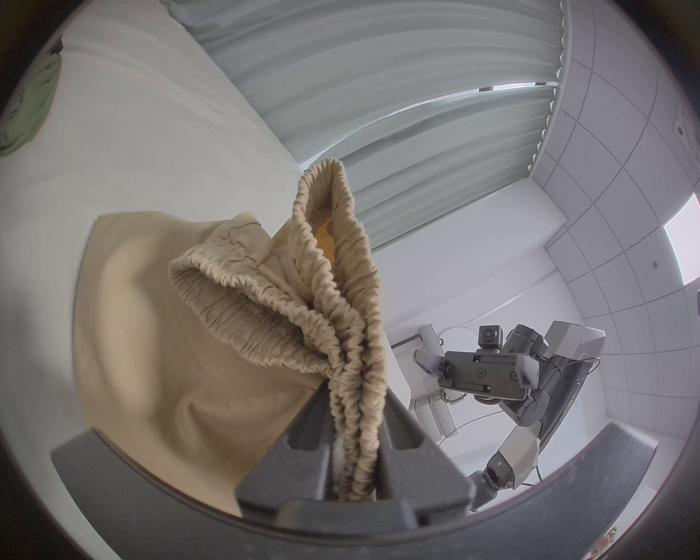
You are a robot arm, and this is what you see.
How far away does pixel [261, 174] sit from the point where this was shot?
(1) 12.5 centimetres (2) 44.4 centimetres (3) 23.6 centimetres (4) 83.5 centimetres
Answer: 2
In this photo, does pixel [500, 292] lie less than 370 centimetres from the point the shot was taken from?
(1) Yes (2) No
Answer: 1
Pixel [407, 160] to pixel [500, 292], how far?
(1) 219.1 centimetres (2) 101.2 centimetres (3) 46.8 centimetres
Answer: 1
